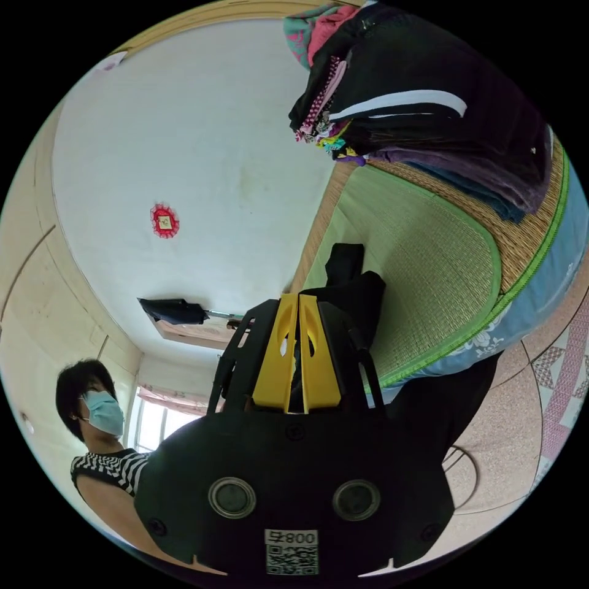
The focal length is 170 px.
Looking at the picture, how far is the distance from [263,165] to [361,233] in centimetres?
87.4

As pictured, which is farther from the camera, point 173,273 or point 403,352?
point 173,273

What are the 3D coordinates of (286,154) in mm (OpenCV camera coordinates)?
(-75, -962, 914)

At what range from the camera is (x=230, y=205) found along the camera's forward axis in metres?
1.179

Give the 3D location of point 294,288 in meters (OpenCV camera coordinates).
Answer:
(-0.033, -0.114, 1.742)

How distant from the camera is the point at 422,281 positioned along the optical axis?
0.343 meters

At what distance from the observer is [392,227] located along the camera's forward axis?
1.522 ft

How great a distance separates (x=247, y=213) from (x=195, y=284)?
112.5 cm

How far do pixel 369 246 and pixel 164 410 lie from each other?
5970mm

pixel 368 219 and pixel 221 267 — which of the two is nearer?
pixel 368 219

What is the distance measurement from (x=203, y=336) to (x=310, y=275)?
284.6 centimetres

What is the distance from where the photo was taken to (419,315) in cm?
33.8

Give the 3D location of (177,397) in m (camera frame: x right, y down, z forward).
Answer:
(-3.218, 2.640, 3.522)

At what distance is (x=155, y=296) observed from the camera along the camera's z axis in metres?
1.963

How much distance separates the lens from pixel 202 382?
3953 mm

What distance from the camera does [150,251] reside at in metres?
1.399

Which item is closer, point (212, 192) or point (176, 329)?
point (212, 192)

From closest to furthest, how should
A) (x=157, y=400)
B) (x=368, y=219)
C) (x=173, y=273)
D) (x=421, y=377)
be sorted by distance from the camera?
1. (x=421, y=377)
2. (x=368, y=219)
3. (x=173, y=273)
4. (x=157, y=400)

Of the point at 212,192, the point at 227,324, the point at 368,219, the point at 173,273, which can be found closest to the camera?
the point at 368,219

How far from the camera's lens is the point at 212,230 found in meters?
1.336

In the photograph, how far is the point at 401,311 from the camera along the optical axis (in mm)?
399

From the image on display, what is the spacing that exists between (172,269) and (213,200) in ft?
3.277

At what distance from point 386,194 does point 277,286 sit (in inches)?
61.29
